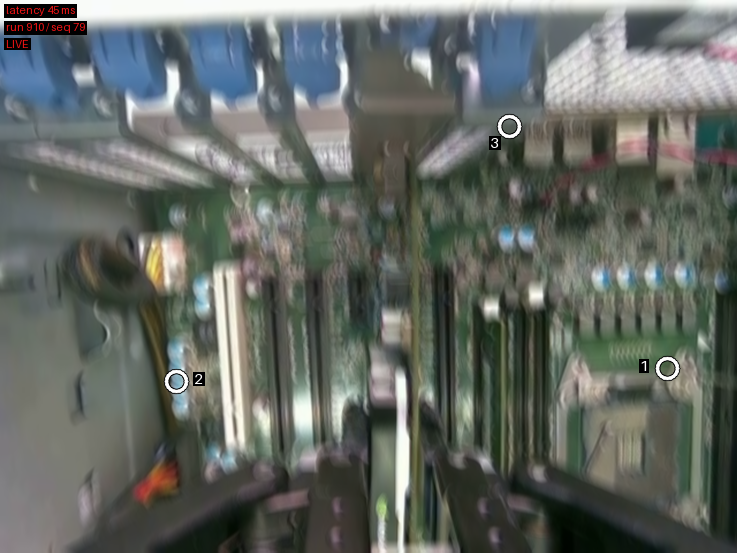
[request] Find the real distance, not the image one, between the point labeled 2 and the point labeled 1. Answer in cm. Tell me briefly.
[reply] 24.4 cm or so.
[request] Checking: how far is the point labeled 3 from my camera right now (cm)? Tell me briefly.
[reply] Its depth is about 11.8 cm.
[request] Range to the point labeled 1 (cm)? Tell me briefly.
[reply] About 22.8 cm.
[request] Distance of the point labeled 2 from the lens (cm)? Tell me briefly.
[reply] 21.6 cm or so.
